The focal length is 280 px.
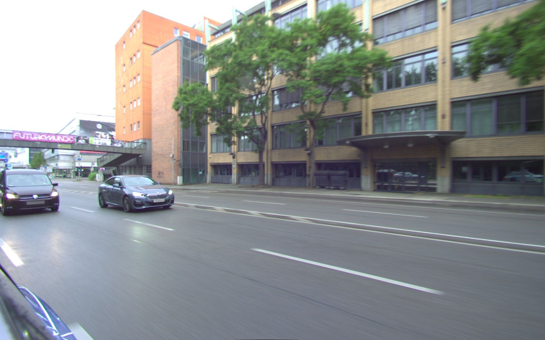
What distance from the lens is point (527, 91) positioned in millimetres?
18101

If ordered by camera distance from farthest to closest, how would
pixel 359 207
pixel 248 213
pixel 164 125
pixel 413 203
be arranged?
pixel 164 125 → pixel 413 203 → pixel 359 207 → pixel 248 213

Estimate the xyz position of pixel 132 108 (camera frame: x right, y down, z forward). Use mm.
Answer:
(-24174, -10507, 50535)

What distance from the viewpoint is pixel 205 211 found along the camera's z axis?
430 inches

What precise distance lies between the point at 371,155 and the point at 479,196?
9.47 m

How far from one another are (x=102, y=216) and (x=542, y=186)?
24.3 meters

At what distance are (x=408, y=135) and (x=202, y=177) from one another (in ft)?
98.2

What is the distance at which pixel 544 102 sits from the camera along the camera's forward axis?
57.7ft

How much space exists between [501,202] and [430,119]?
10915mm

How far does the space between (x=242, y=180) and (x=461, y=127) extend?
937 inches

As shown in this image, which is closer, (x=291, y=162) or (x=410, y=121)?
(x=410, y=121)

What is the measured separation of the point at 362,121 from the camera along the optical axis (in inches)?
988

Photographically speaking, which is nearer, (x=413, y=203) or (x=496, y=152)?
(x=413, y=203)

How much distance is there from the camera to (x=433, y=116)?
22106 millimetres

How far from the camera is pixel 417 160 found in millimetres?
22314

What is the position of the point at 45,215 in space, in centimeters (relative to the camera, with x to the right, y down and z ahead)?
(-834, 170, 1060)

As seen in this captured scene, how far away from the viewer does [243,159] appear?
35793mm

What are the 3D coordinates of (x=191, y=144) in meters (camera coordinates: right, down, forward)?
(-11.36, -3.47, 41.81)

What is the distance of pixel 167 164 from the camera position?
39.4 meters

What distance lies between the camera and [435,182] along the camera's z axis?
71.8ft

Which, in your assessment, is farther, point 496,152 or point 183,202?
point 496,152

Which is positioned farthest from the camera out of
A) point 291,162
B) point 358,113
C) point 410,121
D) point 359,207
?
point 291,162

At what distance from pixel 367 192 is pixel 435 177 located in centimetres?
627
